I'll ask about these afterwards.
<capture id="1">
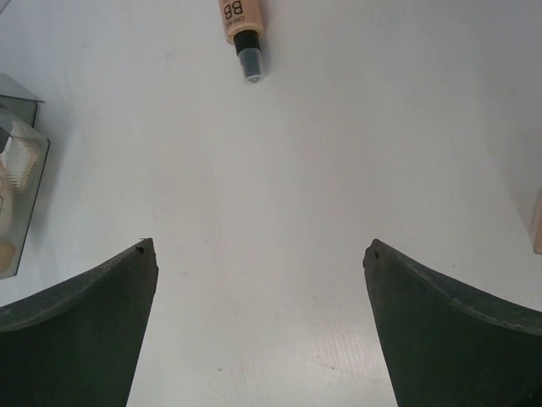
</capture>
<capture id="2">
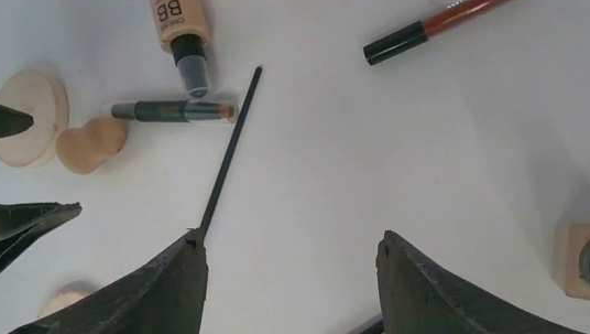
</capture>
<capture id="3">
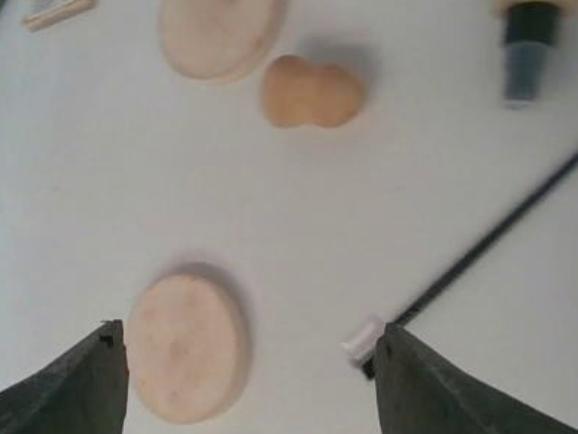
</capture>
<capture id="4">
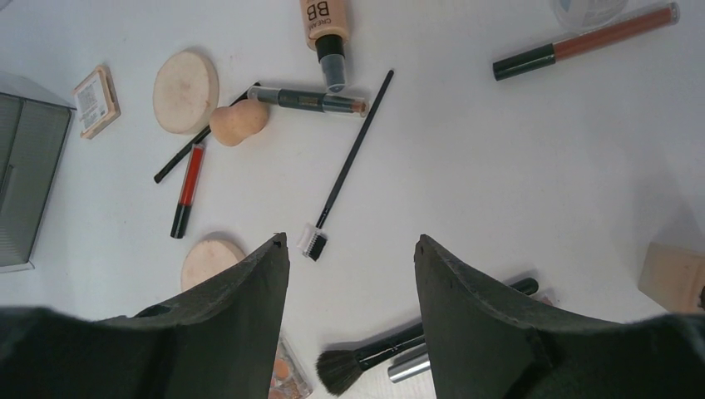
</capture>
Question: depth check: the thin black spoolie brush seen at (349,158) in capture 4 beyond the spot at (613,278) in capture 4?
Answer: yes

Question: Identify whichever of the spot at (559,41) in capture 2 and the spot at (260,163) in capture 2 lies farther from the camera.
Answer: spot at (260,163) in capture 2

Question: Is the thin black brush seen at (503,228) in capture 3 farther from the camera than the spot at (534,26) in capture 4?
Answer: yes

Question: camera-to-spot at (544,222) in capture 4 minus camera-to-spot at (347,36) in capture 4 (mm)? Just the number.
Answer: -50

